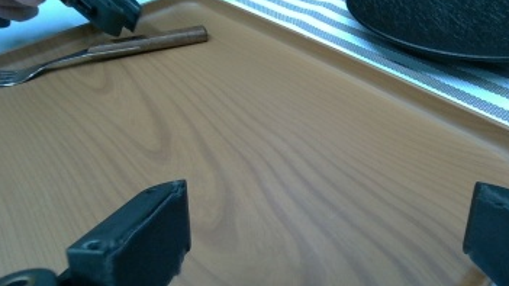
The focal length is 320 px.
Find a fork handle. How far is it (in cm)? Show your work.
Location: (129, 45)
Endpoints: (87, 52), (206, 33)
Size in the image = sqrt((206 - 87)^2 + (52 - 33)^2) = 121 px
Physical size: about 10.3 cm
Distance = focal length * physical size / size in the image = 320 * 10.3 / 121 = 27.2 cm
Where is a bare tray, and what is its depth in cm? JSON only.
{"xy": [331, 160], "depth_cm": 17.7}
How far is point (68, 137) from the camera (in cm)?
20.9
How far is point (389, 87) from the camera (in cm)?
21.1
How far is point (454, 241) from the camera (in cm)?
14.0
